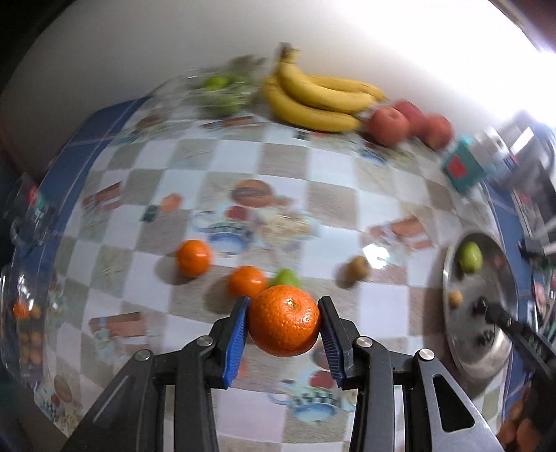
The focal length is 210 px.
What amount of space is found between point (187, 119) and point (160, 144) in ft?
0.256

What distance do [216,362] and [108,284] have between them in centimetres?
22.5

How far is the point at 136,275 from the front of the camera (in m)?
0.202

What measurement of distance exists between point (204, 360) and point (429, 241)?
294 mm

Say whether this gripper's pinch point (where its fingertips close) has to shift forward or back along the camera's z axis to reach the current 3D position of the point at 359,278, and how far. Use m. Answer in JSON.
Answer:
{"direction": "forward", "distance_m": 0.072}

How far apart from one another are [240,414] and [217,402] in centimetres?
2.5

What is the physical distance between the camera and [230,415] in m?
0.155

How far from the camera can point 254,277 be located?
18.5cm

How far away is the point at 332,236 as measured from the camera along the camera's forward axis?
0.235 meters

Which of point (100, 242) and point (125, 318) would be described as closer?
point (125, 318)

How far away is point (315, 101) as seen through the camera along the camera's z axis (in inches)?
10.41

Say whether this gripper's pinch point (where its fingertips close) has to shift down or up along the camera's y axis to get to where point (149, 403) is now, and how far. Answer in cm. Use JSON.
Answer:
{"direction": "down", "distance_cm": 1.6}

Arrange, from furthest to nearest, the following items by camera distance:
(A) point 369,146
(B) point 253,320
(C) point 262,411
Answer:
(A) point 369,146 > (C) point 262,411 > (B) point 253,320

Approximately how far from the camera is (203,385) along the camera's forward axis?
0.053 meters

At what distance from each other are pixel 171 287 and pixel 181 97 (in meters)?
0.333

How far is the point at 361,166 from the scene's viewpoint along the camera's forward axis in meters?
0.278

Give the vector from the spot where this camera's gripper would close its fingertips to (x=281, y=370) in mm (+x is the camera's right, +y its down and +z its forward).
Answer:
(0, 85, 48)

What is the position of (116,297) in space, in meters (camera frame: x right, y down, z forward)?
(-0.192, 0.061, 0.189)

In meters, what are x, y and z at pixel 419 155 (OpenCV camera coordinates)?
(0.256, -0.166, 0.311)

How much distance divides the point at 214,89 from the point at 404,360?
44.9cm

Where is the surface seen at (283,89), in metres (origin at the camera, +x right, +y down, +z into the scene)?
(0.004, -0.246, 0.273)

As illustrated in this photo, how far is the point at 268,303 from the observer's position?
0.098 meters

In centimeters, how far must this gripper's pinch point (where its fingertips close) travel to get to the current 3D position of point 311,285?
8.9

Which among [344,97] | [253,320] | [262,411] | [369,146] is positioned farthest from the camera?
[369,146]

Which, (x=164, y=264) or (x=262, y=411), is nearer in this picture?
(x=262, y=411)

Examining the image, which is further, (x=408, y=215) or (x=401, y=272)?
(x=408, y=215)

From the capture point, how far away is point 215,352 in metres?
0.072
